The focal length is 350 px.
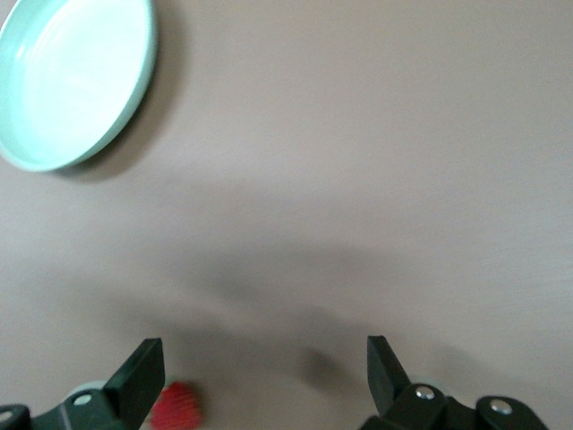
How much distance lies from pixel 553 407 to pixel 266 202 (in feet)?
0.60

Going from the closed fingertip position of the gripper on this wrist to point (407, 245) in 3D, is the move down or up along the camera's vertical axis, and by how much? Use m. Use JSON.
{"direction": "up", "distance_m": 0.043}

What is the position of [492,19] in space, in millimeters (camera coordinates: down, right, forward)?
(-110, 114, 191)

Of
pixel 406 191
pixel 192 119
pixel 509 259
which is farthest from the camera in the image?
pixel 192 119

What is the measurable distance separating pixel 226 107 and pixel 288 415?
0.21 metres

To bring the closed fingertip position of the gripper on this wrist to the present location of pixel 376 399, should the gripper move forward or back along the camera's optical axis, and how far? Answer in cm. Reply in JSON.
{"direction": "back", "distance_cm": 3.0}

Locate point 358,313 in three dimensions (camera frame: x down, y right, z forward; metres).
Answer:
(0.056, 0.040, 0.199)

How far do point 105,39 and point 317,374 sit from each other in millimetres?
326

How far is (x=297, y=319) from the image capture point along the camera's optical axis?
8.33 inches

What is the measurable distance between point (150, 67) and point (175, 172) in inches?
3.39

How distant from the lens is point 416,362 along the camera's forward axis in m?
0.18

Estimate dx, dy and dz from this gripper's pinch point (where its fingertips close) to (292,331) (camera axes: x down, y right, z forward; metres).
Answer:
(0.010, 0.013, 0.048)

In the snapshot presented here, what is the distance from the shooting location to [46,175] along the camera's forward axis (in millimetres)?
320

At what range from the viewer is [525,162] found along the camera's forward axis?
17.6 cm

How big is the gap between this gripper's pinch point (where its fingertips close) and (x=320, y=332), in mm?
52

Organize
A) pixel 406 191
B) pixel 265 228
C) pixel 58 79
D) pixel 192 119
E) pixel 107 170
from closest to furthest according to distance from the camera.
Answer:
pixel 406 191, pixel 265 228, pixel 192 119, pixel 107 170, pixel 58 79

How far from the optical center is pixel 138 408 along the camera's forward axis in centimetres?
12.3

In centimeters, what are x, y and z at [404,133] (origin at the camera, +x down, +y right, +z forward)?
(-4.9, 6.8, 20.2)

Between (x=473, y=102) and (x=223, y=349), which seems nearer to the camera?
(x=473, y=102)

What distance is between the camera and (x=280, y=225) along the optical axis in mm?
225

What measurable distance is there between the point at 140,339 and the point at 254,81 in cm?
20.6

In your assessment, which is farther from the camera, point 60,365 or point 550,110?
point 60,365

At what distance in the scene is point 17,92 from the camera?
324 millimetres

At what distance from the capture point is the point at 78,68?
1.020 feet

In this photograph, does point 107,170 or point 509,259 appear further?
point 107,170

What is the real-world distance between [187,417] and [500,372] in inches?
7.43

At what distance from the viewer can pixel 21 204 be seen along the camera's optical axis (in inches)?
12.91
